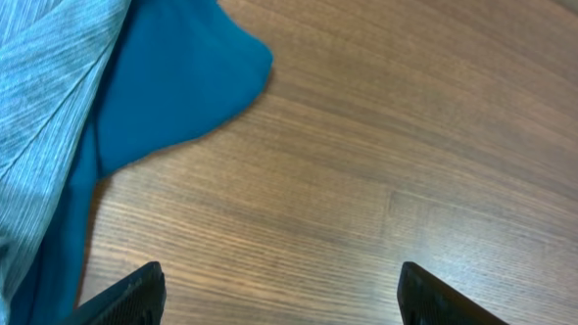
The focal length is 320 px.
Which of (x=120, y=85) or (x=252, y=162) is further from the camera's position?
(x=252, y=162)

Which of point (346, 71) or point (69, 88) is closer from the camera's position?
point (69, 88)

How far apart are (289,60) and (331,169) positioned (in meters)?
0.089

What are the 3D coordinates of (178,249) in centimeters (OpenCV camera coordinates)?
(-6.6, 5.2, 18.9)

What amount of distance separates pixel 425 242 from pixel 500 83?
184 mm

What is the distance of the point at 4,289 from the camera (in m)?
0.130

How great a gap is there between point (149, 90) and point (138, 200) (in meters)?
0.066

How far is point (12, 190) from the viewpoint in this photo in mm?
144

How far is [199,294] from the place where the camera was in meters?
0.188

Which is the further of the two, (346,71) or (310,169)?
(346,71)

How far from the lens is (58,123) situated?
0.154 meters

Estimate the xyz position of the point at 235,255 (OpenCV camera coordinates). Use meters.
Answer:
(-0.034, 0.058, 0.199)

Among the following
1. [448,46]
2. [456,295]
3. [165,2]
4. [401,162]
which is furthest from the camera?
[448,46]

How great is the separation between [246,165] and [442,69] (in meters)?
0.205

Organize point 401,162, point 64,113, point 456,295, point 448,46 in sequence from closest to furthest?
point 456,295 → point 64,113 → point 401,162 → point 448,46

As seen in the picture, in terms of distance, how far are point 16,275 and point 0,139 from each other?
62 mm

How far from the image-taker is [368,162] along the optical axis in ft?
0.804

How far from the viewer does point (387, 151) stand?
253 mm

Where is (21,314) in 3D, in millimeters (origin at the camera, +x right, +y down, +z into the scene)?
(-127, 72, 147)

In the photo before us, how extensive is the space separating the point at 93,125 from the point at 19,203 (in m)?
0.051

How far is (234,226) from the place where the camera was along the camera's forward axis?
0.203 metres

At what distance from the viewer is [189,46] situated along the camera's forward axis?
20.5 cm

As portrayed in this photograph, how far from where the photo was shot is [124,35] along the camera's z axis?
184mm
